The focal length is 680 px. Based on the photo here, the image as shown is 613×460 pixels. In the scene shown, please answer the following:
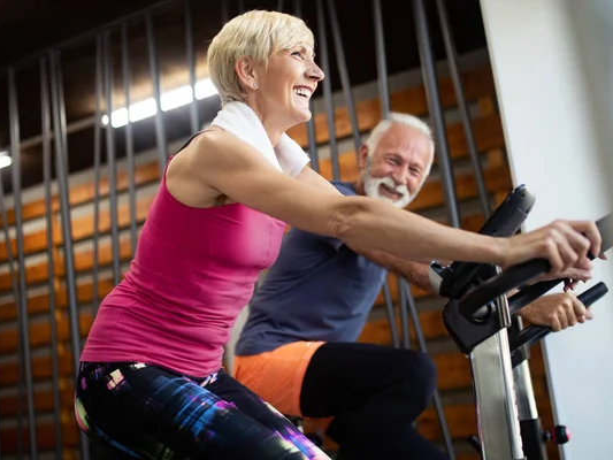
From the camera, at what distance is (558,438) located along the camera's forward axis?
1732mm

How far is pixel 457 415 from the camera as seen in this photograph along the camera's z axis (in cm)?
308

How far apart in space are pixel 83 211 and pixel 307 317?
10.8 feet

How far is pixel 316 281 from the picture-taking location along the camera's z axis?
1.87 m

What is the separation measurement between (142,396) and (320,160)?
2.60 metres

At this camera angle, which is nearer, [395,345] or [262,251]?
[262,251]

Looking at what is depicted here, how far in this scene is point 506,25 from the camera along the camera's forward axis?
2.42m

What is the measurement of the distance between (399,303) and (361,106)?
1185 millimetres

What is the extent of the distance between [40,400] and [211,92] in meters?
2.50

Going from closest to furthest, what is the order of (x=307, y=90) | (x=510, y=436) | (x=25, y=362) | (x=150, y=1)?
1. (x=510, y=436)
2. (x=307, y=90)
3. (x=150, y=1)
4. (x=25, y=362)

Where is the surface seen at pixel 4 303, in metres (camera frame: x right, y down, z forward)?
(-2.17, 0.52, 4.89)

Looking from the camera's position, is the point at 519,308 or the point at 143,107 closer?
the point at 519,308

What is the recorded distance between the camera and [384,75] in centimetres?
280

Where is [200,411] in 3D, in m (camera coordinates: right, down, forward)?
(-0.18, 0.30, 1.14)

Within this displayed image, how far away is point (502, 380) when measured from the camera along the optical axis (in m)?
1.21

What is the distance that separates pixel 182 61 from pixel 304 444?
278 centimetres

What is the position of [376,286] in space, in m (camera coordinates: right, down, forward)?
(0.20, 0.16, 1.96)

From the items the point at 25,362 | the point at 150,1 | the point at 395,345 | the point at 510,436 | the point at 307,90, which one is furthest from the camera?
the point at 25,362

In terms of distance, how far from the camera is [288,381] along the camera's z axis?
1.73 meters

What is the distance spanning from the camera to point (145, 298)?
4.24ft

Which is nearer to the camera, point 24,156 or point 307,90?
point 307,90

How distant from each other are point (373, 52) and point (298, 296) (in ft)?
5.65

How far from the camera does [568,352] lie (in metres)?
2.15
